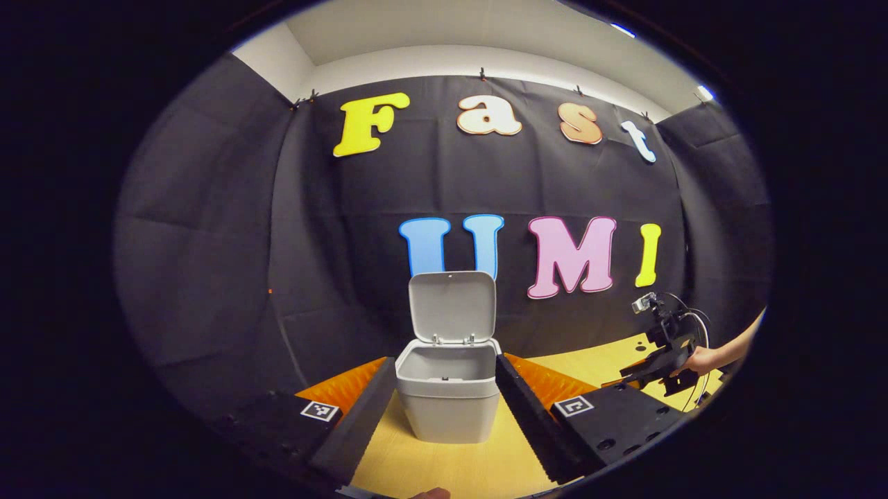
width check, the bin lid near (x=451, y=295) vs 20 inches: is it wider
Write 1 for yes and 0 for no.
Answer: 0
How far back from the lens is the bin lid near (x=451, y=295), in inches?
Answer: around 18.7 inches
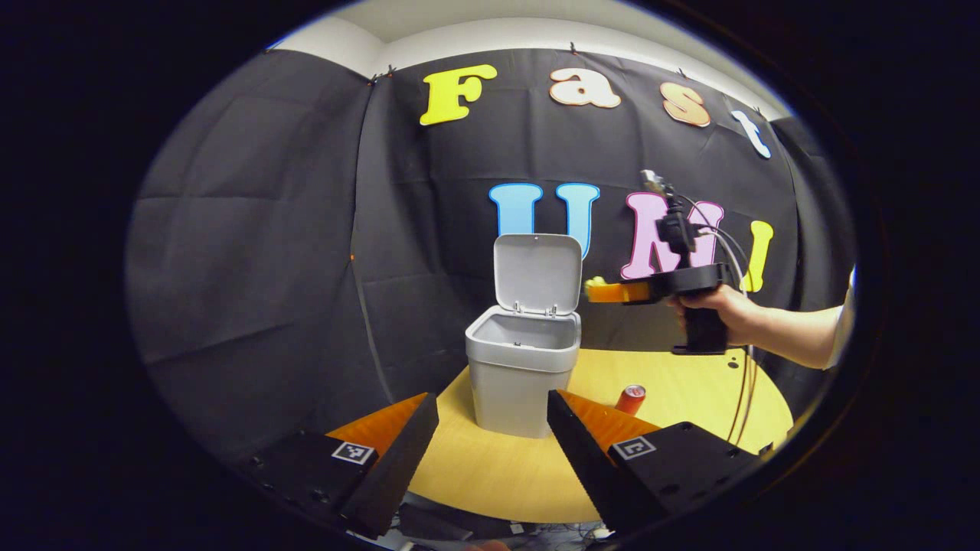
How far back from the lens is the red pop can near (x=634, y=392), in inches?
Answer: around 17.3 inches
